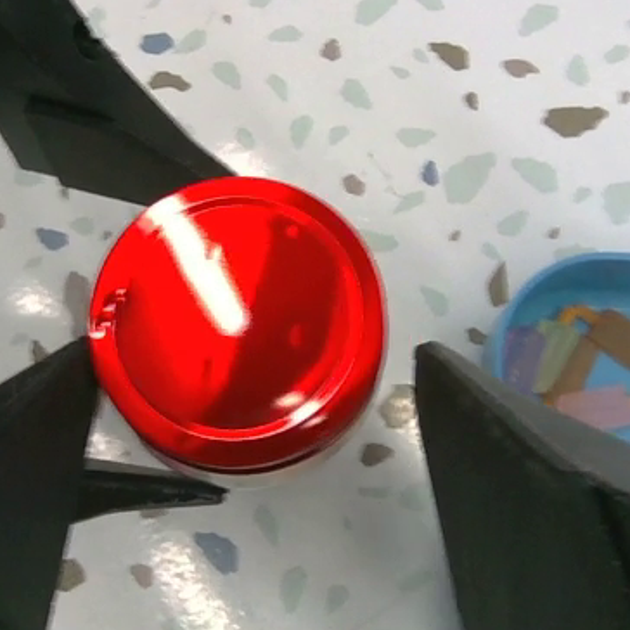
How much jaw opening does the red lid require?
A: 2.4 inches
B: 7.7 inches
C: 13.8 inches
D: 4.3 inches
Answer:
A
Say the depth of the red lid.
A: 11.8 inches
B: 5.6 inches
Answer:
B
